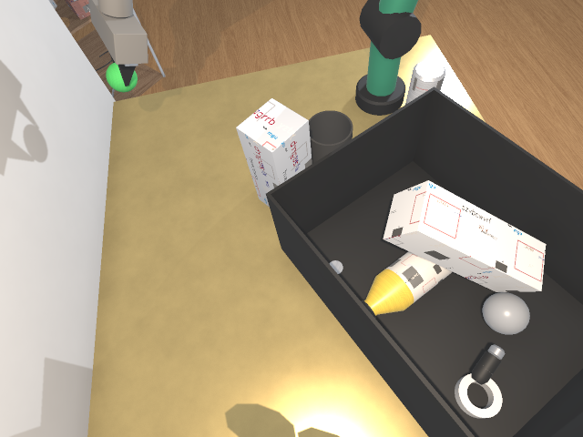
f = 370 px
How far is point (206, 248) from where the picture was taken (cm)? -> 64.3 centimeters.
Say whether the plug at (487, 364) is located less than 24 centimeters from the camera that shot this. Return a boolean. -> False
I need to know which of the ball at (118, 80) and point (359, 225) is farther from the camera. -> Point (359, 225).
Where along the depth axis is the bottle at (403, 284), counting from the camera (cm)? -> 51.2 centimeters.
